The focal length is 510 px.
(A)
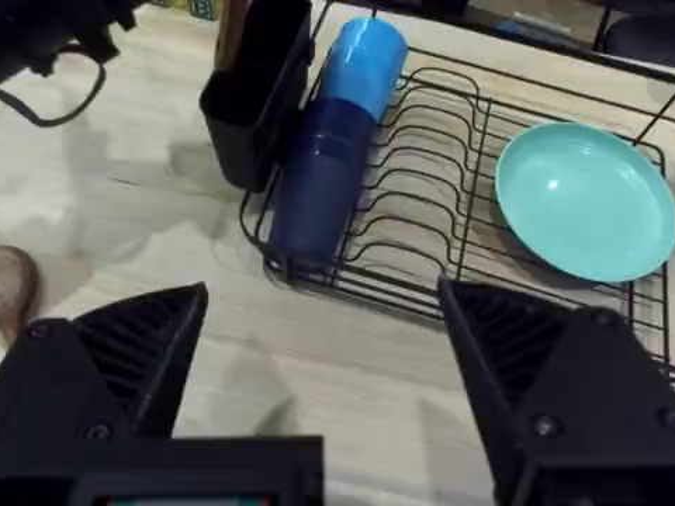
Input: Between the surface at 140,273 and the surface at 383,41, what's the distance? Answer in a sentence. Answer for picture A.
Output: distance from the surface at 140,273 to the surface at 383,41 is roughly 31.6 cm
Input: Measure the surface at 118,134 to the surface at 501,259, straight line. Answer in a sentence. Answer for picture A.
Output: The vector from the surface at 118,134 to the surface at 501,259 has a length of 40.5 cm.
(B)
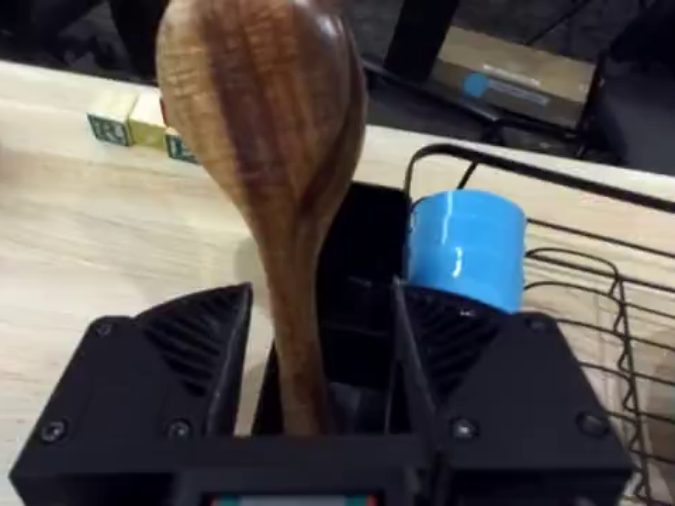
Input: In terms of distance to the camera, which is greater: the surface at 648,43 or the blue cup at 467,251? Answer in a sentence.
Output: Looking at the surface at 648,43 and the blue cup at 467,251, the one further back is the surface at 648,43.
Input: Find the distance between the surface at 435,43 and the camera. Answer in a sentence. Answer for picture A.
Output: The camera sees the surface at 435,43 at a depth of 62.1 cm.
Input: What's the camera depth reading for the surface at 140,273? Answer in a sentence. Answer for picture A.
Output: The camera sees the surface at 140,273 at a depth of 46.1 cm.
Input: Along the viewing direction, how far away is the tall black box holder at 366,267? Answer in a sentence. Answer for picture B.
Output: Seen from the camera, the tall black box holder at 366,267 lies at a depth of 30.1 cm.
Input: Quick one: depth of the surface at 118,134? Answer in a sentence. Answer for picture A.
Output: The surface at 118,134 lies at roughly 52.2 cm from the camera.
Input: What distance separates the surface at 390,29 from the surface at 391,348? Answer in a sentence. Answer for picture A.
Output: Going straight from the surface at 390,29 to the surface at 391,348 covers 30.6 cm.
